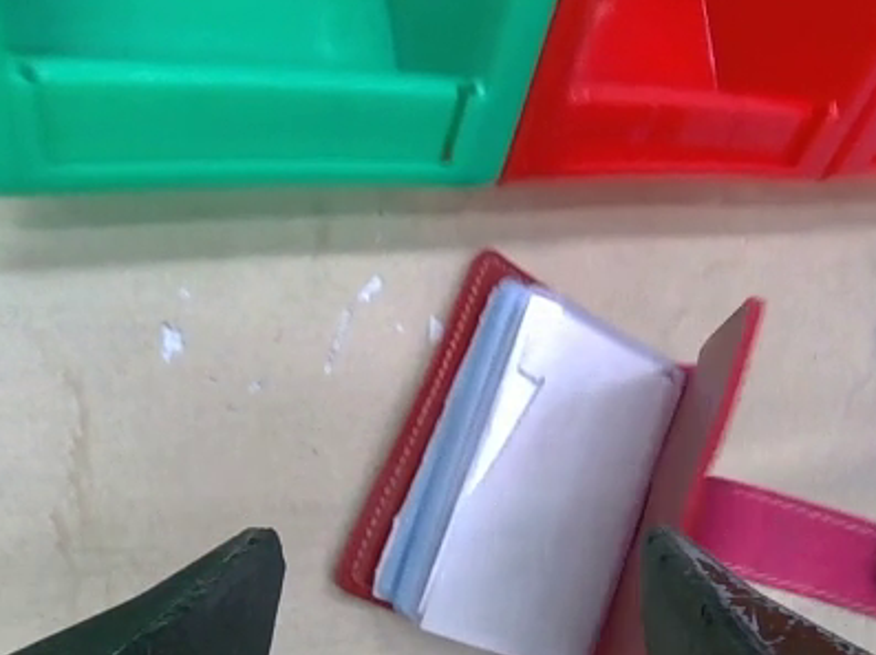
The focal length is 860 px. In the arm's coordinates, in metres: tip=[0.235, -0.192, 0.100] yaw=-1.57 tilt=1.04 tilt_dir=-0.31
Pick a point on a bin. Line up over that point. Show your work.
Bin: at (157, 25)
Spot straight below the gripper: (315, 536)
Offset right in the image ≈ -0.047 m
Offset up in the image ≈ 0.126 m
Image right, in the arm's axes = (cos(yaw), sin(yaw)) = (cos(-1.57), sin(-1.57)) = (0.001, -1.000)
Image up, in the arm's axes = (-sin(yaw), cos(yaw)) = (1.000, 0.001)
Move = offset right × image right + offset up × image up = -0.047 × (0.001, -1.000) + 0.126 × (1.000, 0.001) = (0.126, 0.047) m
Goal = tip + move = (0.235, -0.192) + (0.126, 0.047) = (0.361, -0.145) m
Length of the move = √(0.126² + 0.047²) = 0.134 m
Lined up before the move (within 0.02 m)? 0.134 ≥ 0.02, so no
